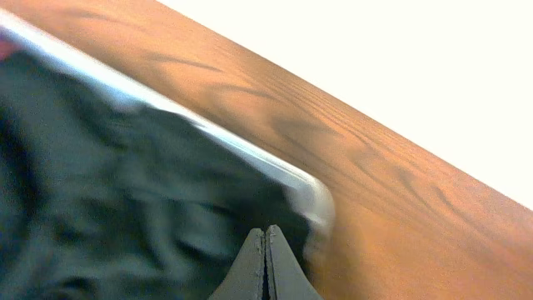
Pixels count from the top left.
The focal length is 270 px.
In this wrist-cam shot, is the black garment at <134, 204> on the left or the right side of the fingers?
Easy: left.
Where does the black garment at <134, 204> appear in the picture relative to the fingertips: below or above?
In the picture, the black garment at <134, 204> is above the fingertips.
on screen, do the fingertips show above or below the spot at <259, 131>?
The fingertips appear below the spot at <259, 131> in the frame.
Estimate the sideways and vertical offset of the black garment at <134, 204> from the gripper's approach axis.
Move 0.101 meters left and 0.055 meters down.
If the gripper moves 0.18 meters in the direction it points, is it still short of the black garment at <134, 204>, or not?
Nope.
